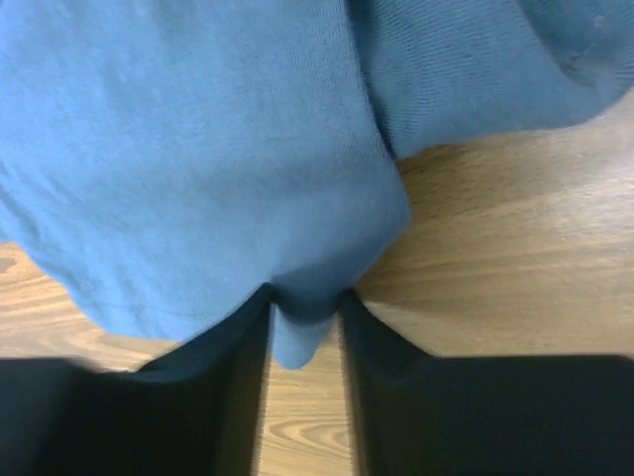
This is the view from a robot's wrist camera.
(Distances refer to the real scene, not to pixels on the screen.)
The Euclidean distance from the spot at pixel <369, 42> to the spot at pixel <68, 75> measures 11.9 cm.
Along the camera's viewing axis, the spot at pixel <104, 339> is 23.9 cm out.
The depth of the spot at pixel <114, 71> is 13.8 cm.
The z-distance from the camera to the spot at pixel <243, 242> is 15.0 cm.
